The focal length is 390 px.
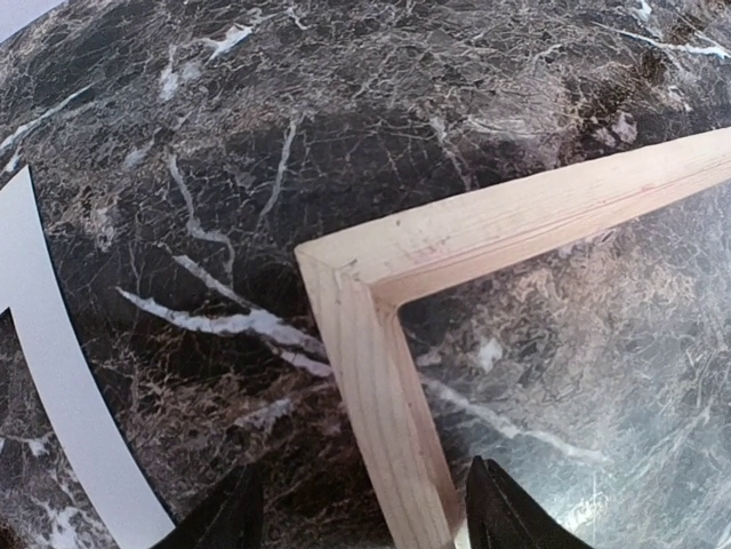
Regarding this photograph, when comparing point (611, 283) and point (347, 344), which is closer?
point (347, 344)

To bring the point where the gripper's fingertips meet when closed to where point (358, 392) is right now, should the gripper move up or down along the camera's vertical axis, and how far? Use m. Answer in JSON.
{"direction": "up", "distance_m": 0.027}

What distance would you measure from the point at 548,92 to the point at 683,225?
0.077m

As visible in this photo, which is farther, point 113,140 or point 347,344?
point 113,140

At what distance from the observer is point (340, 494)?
0.100 m

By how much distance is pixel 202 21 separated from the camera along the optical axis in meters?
0.126

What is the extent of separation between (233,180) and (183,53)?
62mm

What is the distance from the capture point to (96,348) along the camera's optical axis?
4.12 inches

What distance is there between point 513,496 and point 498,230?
0.065 meters

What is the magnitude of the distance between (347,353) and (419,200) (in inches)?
2.05

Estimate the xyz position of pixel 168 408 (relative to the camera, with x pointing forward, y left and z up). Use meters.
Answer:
(0.103, 0.055, -0.039)

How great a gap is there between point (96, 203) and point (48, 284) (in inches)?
1.31

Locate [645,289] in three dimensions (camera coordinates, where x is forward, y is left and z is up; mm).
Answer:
(114, -104, -5)

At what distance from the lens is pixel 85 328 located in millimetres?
105

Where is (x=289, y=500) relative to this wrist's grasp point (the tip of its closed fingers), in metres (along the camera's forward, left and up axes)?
(0.007, 0.022, -0.011)

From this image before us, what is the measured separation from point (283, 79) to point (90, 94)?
8.1 cm

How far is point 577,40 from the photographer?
13.1 centimetres

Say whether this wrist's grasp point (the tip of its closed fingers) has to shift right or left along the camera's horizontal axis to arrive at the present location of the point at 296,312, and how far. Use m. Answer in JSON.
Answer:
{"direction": "left", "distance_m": 0.019}

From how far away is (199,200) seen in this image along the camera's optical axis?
0.113 meters

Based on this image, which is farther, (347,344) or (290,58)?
(290,58)

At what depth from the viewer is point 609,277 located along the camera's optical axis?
0.373 feet

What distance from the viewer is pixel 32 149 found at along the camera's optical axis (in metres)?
0.115

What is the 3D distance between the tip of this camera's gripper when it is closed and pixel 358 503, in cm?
1.4

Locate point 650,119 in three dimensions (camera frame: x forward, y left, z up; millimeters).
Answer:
(126, -127, 67)

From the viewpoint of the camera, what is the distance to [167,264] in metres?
0.110
